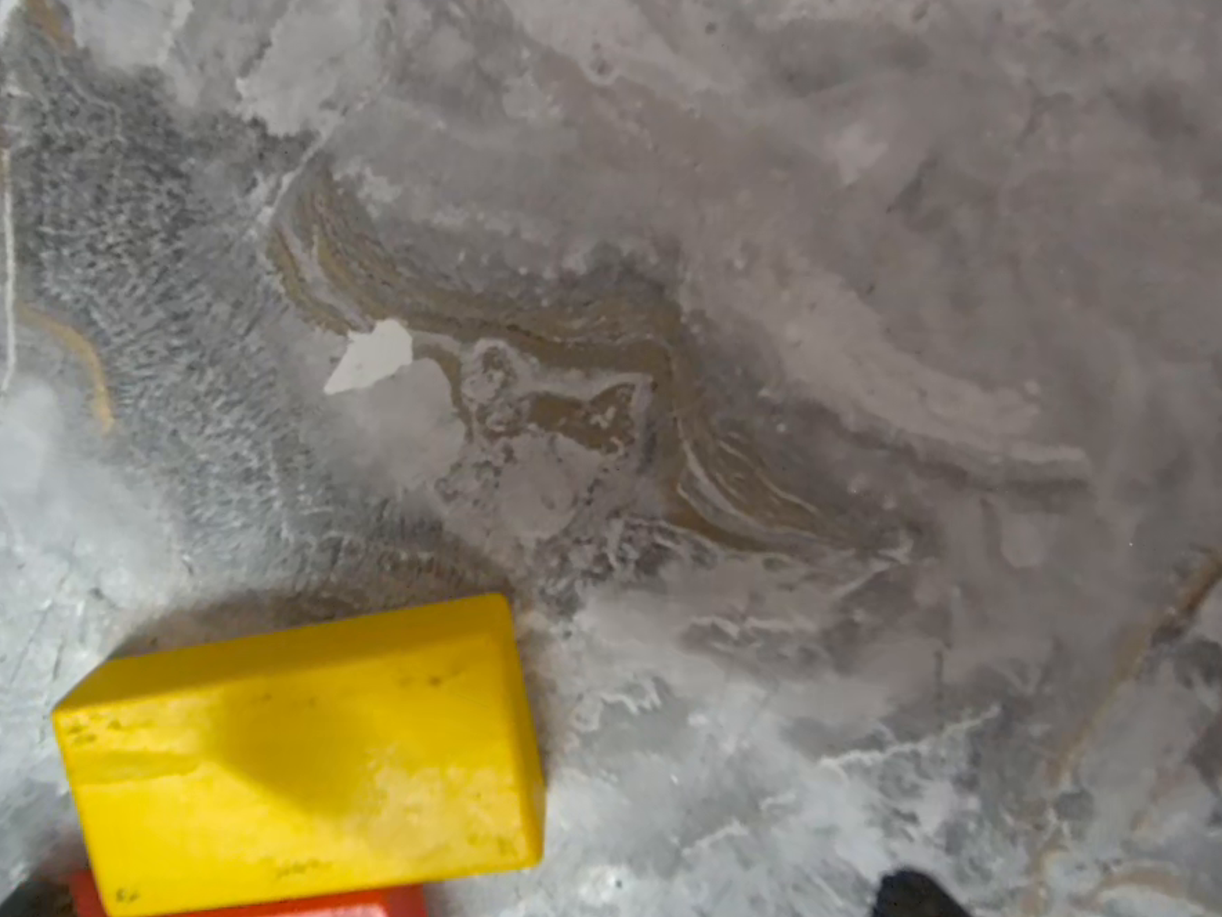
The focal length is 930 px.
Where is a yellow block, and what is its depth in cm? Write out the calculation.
Pixel: (317, 758)
Edges: (77, 806), (531, 727)
Apparent size = √((531 − 77)² + (806 − 727)²) = 461 px
True size ≈ 5.8 cm
Depth = focal length × true size ÷ apparent size = 930 × 5.8 ÷ 461 = 11.7 cm
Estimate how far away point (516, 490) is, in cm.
11.9
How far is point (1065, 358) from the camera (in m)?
0.108
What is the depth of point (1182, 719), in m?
0.114
